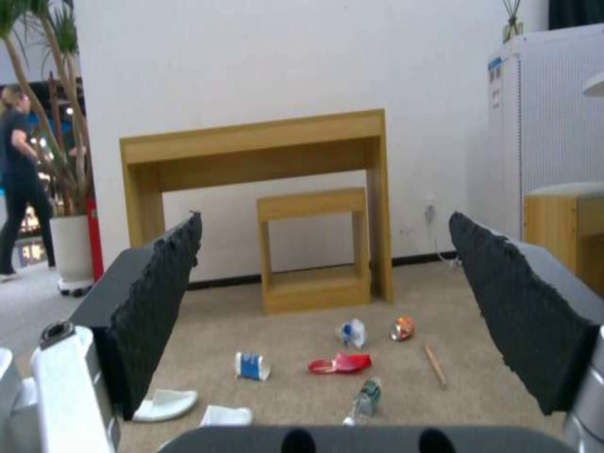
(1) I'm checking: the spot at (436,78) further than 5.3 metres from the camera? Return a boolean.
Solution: false
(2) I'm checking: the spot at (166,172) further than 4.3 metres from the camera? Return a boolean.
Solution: false
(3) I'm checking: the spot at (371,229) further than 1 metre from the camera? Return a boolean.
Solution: true
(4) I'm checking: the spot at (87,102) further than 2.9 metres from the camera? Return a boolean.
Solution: false
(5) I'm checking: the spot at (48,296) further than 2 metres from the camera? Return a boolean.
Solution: true
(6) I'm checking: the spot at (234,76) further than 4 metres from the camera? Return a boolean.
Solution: false
